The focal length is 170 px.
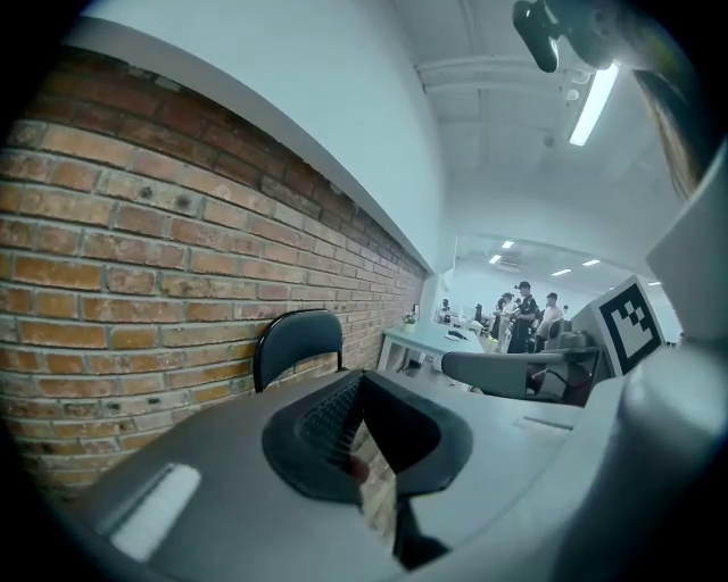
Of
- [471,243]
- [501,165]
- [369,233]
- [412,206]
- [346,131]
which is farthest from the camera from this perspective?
[471,243]

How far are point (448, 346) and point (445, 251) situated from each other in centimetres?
151.0

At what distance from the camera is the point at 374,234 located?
94.2cm

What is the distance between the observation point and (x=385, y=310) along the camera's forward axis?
129.5cm

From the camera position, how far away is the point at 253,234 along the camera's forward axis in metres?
0.395

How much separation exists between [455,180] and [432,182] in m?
1.373

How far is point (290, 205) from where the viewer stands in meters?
0.470

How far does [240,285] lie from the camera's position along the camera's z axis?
0.391m

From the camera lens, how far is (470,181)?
2169 mm

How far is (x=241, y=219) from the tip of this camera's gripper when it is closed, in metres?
0.460

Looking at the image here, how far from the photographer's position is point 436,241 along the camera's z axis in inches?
77.30

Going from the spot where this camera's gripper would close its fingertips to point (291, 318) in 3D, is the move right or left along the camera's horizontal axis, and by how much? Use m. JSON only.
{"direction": "left", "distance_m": 0.233}

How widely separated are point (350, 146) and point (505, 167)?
9.635 feet

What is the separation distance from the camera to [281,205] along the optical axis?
0.445 meters

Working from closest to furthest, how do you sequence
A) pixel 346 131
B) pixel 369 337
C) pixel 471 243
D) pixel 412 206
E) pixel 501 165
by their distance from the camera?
1. pixel 346 131
2. pixel 412 206
3. pixel 369 337
4. pixel 501 165
5. pixel 471 243

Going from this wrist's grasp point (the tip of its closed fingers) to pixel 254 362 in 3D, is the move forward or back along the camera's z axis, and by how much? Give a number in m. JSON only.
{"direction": "forward", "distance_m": 0.277}

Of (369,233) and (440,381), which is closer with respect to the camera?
(369,233)

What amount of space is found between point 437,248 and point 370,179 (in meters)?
1.950

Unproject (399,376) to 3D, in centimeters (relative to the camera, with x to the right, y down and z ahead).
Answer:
(2.1, 5.5, 9.7)

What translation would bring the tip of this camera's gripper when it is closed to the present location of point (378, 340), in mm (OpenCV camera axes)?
(92, 357, 1184)

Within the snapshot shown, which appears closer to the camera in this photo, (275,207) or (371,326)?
(275,207)

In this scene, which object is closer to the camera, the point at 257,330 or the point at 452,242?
the point at 257,330

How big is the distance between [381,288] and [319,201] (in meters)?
0.726

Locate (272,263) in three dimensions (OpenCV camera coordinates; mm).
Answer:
(-270, -71, 463)

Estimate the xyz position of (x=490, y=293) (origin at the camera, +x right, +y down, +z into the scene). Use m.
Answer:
(3.936, 0.199, 4.694)

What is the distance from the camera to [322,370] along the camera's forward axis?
755 mm

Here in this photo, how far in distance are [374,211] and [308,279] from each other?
41.7 centimetres
